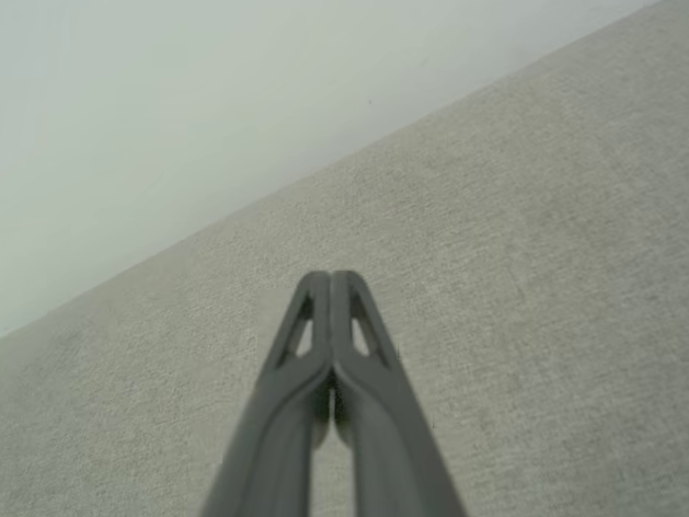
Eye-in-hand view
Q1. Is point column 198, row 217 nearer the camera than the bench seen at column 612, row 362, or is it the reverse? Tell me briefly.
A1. That's the bench seen at column 612, row 362.

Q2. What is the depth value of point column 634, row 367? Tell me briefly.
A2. 19.7cm.

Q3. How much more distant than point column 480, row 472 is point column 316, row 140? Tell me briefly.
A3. My estimate is 43.6cm.

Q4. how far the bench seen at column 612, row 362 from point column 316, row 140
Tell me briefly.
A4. Roughly 48.7cm in a straight line.

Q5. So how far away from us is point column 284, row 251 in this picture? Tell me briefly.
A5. Depth: 38.0cm.

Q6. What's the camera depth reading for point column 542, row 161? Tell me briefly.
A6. The camera is 30.5cm from point column 542, row 161.

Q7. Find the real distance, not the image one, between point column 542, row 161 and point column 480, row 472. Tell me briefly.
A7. They're about 18.2cm apart.

